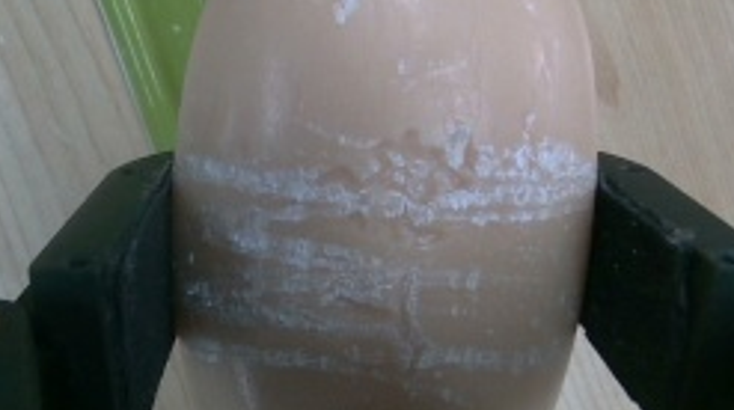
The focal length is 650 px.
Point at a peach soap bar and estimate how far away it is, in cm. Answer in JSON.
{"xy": [384, 194], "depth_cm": 6.9}
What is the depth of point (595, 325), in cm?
8.6
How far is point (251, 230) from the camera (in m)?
0.071
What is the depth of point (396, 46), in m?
0.068
